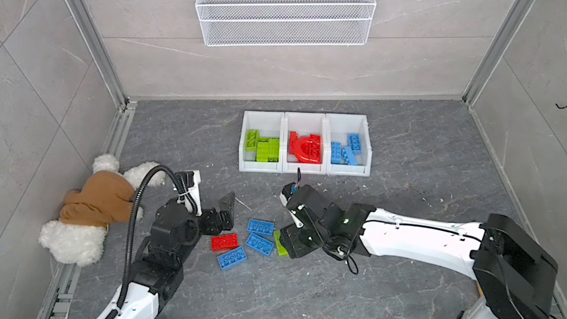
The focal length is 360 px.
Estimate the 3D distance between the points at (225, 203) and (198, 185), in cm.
6.7
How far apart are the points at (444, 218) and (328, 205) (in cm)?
45.8
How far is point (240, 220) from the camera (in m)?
0.952
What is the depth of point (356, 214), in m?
0.628
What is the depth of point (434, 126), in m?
1.167
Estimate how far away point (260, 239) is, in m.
0.902
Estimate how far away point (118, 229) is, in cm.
93.9
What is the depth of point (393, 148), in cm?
110.8
